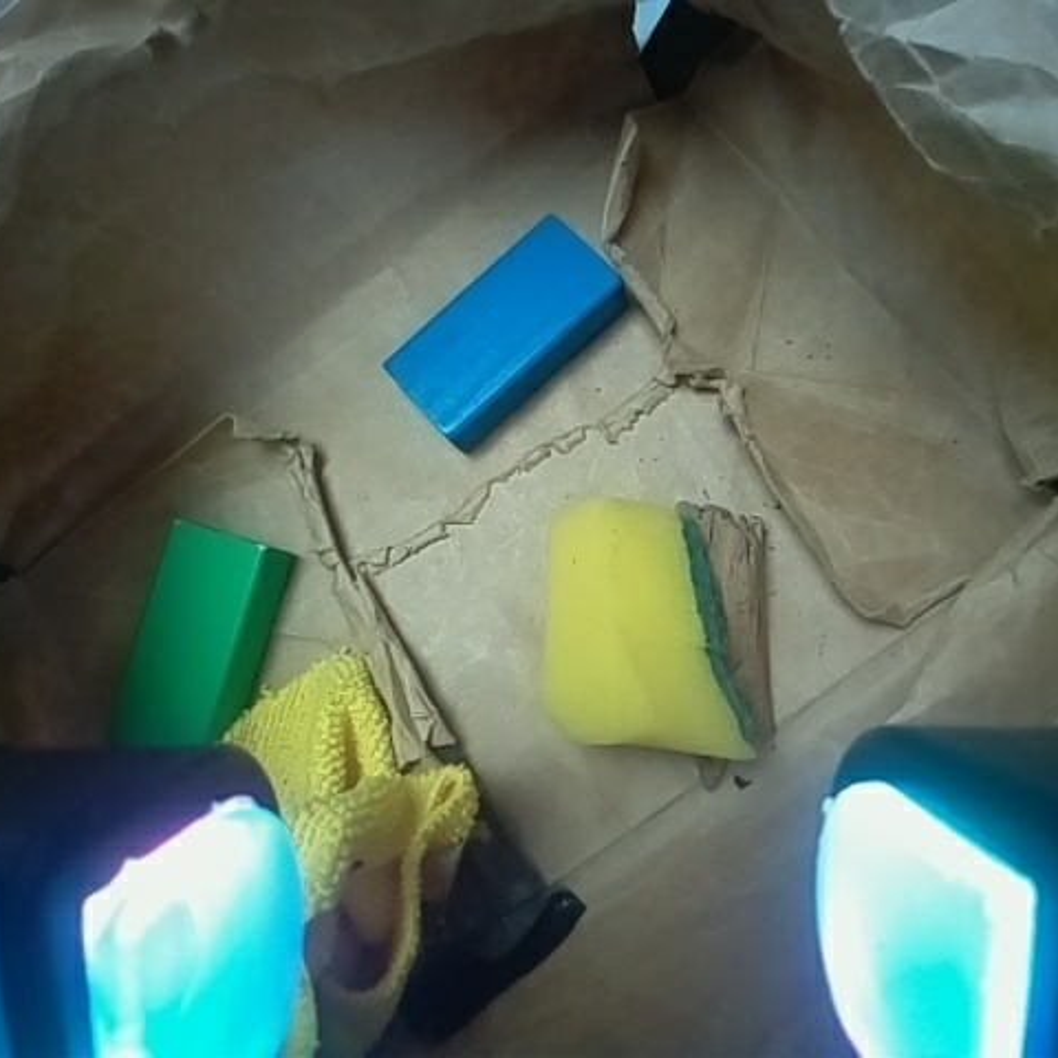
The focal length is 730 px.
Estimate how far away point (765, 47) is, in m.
0.177
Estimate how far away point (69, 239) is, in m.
0.159
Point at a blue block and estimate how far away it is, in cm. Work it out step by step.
Position in the image: (541, 303)
Endpoints: (422, 411), (594, 254)
Span in the image = √((594 - 422)² + (411 - 254)²) = 233 px
True span ≈ 6.1 cm
Distance = focal length × true span / span in the image = 730 × 6.1 / 233 = 19.1 cm
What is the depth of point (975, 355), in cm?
17.6
